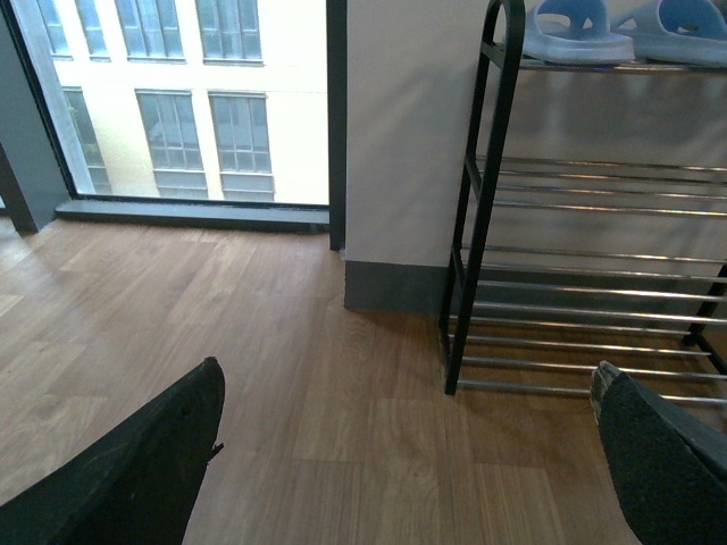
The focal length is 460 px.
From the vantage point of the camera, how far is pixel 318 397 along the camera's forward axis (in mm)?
734

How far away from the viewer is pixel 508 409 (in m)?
0.716

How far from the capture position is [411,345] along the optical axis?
837 mm

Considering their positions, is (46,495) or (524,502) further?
(524,502)

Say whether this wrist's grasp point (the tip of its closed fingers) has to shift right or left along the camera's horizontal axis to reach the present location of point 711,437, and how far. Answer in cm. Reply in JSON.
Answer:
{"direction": "right", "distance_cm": 4.7}

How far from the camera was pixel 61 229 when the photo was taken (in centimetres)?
123.0

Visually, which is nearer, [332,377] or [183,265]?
[332,377]

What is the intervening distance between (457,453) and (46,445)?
1.970 ft

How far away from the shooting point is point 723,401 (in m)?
0.714

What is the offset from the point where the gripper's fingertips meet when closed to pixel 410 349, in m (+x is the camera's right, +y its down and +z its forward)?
(0.079, 0.108, 0.730)

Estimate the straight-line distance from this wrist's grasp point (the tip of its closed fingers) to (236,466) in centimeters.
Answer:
61.6

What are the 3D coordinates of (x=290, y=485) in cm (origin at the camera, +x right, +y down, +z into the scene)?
(-9.8, 28.1, 61.3)

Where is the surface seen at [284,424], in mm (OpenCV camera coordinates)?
(-119, 223, 693)

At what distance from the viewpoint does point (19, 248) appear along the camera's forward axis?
3.751 feet

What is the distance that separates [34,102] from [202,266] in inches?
24.97

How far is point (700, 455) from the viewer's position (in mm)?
69

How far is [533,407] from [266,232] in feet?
2.658

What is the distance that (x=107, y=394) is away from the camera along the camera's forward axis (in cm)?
73.7

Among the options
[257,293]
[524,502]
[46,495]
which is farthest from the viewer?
[257,293]

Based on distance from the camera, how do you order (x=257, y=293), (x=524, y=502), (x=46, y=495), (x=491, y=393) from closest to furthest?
(x=46, y=495) < (x=524, y=502) < (x=491, y=393) < (x=257, y=293)

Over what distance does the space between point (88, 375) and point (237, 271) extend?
383 mm

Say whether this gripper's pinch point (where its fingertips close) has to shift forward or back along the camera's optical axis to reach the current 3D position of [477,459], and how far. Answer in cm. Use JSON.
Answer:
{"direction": "forward", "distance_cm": 54.4}

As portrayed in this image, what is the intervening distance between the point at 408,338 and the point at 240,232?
610 millimetres

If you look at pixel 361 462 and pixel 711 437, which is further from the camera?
pixel 361 462

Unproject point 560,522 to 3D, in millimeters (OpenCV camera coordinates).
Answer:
(252, 311, 571)

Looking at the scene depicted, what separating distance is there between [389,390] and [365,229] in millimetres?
286

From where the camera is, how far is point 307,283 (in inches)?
40.09
